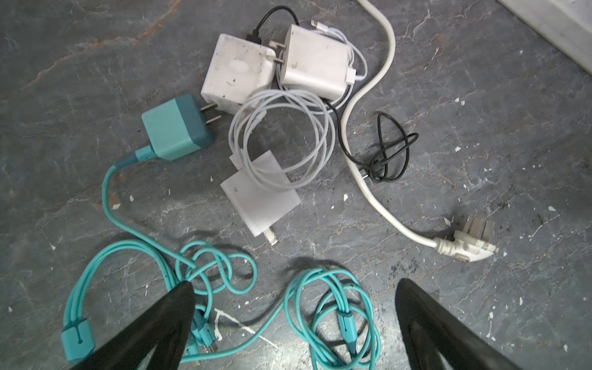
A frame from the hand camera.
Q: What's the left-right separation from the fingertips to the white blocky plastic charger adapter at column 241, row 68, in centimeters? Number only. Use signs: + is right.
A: -4.9
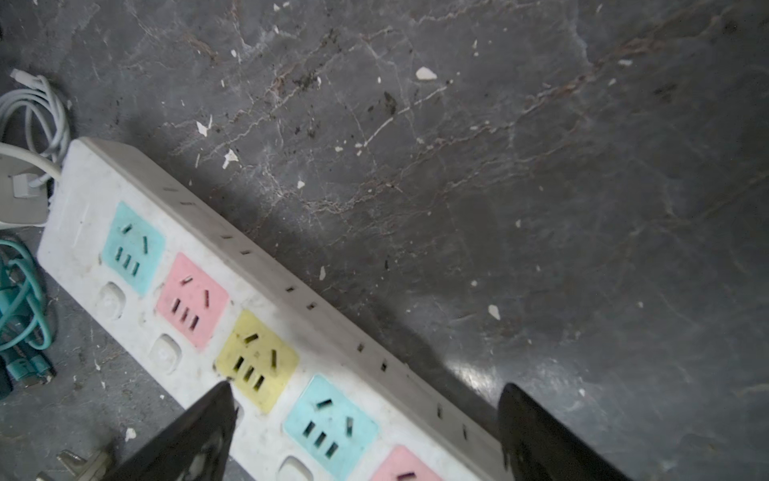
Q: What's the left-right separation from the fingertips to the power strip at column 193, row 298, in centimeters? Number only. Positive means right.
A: -8.5
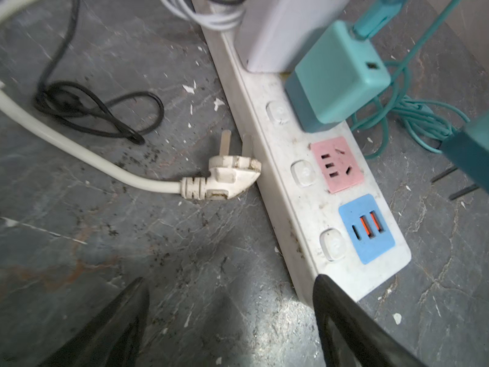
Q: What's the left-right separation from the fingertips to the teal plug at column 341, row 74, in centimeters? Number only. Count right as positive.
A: +5.8
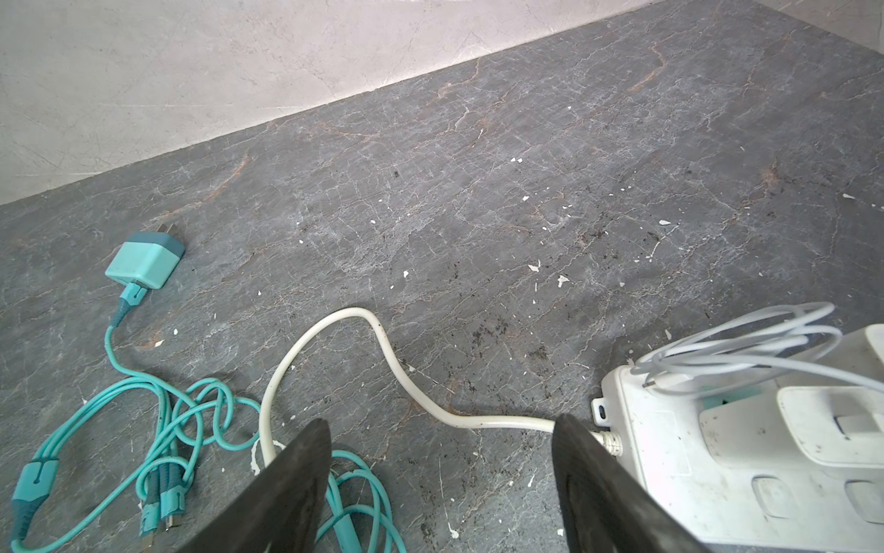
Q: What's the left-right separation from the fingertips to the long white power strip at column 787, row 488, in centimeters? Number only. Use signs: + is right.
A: +17.5
